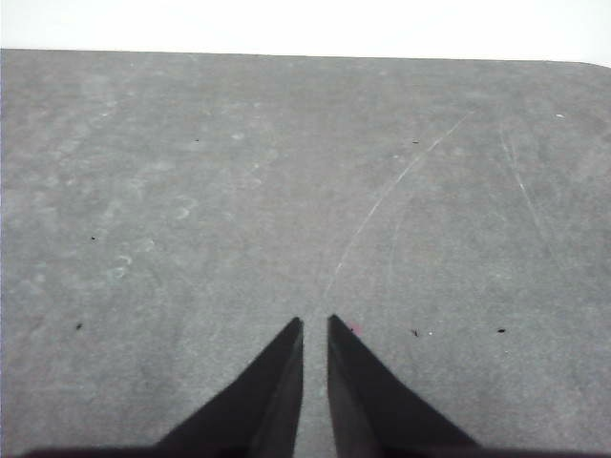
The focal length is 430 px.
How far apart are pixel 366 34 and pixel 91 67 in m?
0.391

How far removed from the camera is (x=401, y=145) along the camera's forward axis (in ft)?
1.467

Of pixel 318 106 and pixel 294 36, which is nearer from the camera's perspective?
pixel 318 106

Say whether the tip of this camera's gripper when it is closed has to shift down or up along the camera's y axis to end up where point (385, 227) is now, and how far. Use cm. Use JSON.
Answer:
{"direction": "up", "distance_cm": 3.0}

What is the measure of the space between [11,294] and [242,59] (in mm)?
478

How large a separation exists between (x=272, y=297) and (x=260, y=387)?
0.194 meters

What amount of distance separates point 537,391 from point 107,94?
522 millimetres

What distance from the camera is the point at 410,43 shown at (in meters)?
0.657

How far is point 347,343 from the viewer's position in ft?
0.337

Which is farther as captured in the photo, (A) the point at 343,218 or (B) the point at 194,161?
(B) the point at 194,161

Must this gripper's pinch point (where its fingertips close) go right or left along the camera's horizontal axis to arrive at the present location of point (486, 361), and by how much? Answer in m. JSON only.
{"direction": "right", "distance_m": 0.097}

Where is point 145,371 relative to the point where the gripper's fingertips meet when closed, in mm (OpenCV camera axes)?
(-90, 47, 108)

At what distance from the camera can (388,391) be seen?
0.268ft

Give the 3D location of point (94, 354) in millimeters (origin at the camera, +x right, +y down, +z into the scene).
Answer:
(-120, 70, 237)

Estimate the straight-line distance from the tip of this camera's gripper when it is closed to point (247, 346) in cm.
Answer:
13.4

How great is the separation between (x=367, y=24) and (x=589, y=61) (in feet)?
1.203

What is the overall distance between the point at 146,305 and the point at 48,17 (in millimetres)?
557

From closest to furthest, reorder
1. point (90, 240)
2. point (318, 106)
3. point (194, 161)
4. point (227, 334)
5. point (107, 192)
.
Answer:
point (227, 334) → point (90, 240) → point (107, 192) → point (194, 161) → point (318, 106)

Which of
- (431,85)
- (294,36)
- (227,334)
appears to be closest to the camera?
(227,334)

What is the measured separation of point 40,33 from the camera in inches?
24.47

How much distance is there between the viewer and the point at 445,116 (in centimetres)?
50.7

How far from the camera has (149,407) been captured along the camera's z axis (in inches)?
8.47

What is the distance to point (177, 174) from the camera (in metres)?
0.385

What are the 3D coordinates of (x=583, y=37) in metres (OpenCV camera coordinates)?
(0.416, -0.293, 0.662)

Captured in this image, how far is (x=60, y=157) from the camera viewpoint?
397 mm

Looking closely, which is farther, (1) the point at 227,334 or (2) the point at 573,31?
(2) the point at 573,31

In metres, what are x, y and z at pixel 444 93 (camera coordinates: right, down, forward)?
(0.172, -0.177, 0.566)
